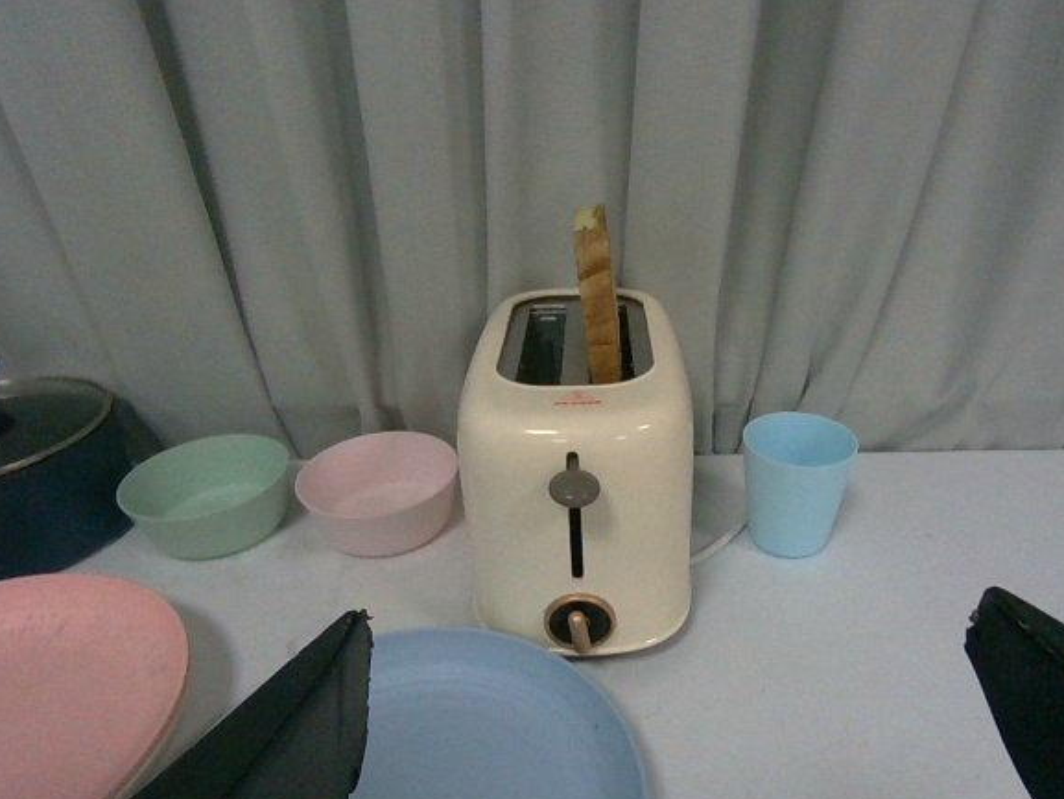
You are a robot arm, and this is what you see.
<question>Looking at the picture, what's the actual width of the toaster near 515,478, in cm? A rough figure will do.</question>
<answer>12</answer>
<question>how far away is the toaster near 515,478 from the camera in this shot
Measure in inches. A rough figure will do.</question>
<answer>15</answer>
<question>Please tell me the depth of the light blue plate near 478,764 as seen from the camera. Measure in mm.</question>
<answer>375</answer>
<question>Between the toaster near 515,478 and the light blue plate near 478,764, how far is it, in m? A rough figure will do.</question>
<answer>0.15</answer>
